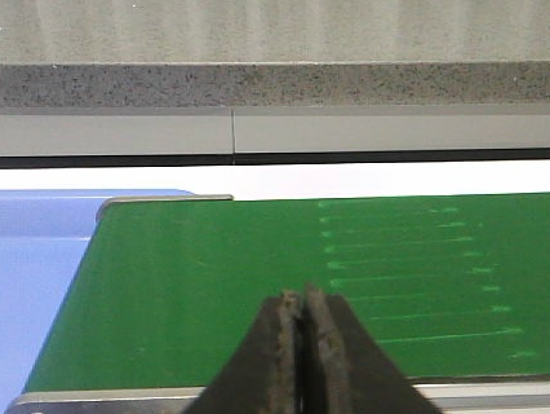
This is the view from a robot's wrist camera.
What's the distance to the spot at column 544, row 127 from the camera position?

approximately 56.3 centimetres

The spot at column 239, row 69 is how far from the spot at column 482, row 64?

approximately 20.4 centimetres

Work out how far the spot at column 249, row 339 is from the camera's viewpoint.

approximately 10.2 centimetres

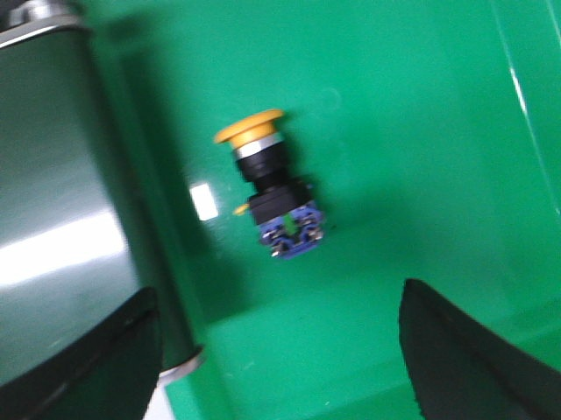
What's the distance to the spot at column 195, row 358 from the camera position?

approximately 19.5 centimetres

The button located at column 267, row 193 is how far from the spot at column 529, row 294?

approximately 17.0 centimetres

Work out how far the spot at column 379, row 31 is from the camera's viewpoint.

approximately 25.6 centimetres

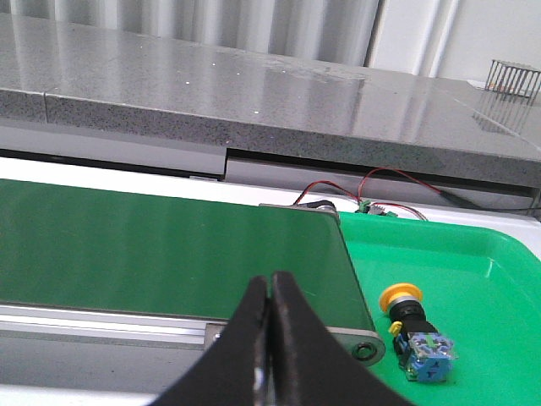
What's the distance to the spot at column 336, row 307 from the camera position?

approximately 28.5 centimetres

The spot at column 336, row 307 is how far from the green tray located at column 490, row 279?

approximately 26.1 centimetres

Work out how far the spot at column 237, row 124 is from the camera's viewpoint.

approximately 53.0 centimetres

